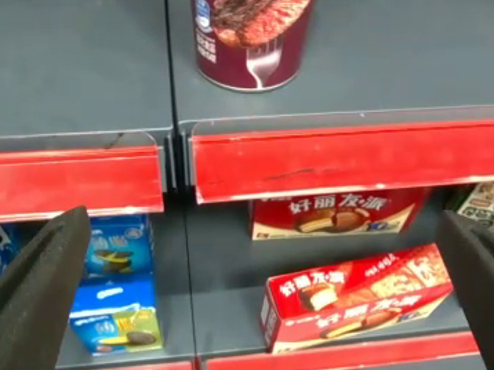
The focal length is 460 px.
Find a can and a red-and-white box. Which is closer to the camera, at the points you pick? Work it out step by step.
Can: at (250, 21), depth ≈ 21.9 cm
Red-and-white box: at (336, 301), depth ≈ 47.3 cm
Comparison: 21.9 < 47.3
Closer to the camera: can
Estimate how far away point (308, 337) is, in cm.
51.2
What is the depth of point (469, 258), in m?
0.106
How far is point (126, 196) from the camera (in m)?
0.250
